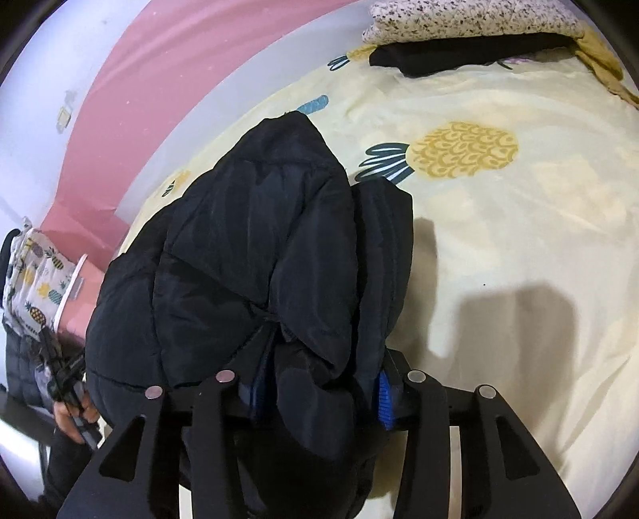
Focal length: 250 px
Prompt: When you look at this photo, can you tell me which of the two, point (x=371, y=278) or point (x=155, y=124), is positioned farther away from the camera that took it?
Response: point (x=155, y=124)

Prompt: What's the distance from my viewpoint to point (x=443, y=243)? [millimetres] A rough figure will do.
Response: 157 mm

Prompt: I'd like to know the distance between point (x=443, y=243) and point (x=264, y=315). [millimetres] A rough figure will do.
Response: 127 mm

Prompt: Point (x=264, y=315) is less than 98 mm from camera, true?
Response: no

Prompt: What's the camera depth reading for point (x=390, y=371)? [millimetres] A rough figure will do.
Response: 80 mm

